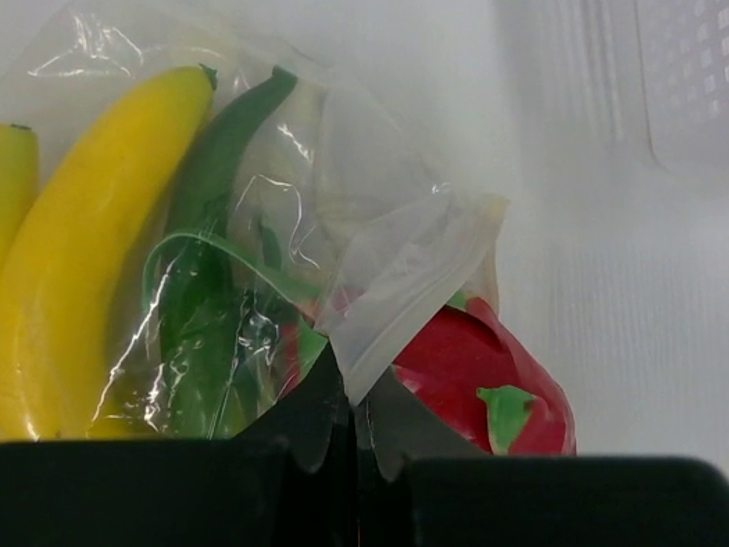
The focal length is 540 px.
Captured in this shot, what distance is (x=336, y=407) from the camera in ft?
0.308

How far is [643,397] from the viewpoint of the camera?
0.285 metres

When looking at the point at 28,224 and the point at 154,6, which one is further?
the point at 154,6

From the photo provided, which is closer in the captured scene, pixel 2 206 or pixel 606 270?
pixel 2 206

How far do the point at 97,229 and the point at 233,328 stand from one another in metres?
0.062

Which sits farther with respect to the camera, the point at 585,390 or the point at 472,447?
the point at 585,390

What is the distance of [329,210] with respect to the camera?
253 millimetres

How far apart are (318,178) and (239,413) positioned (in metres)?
0.113

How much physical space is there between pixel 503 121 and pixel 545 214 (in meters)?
0.051

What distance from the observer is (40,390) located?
0.155 meters

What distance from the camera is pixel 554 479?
33 millimetres

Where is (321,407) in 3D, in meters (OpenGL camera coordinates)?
(-0.007, -0.023, -0.094)

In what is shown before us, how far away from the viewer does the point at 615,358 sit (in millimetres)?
282

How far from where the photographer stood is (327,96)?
0.830 ft

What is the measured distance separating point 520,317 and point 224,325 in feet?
0.480

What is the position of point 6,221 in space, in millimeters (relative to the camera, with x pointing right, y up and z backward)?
(-115, 17, -169)

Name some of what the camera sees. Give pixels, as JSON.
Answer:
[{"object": "clear crinkly zip-top bag", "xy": [385, 278]}]

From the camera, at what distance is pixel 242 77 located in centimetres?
24.3
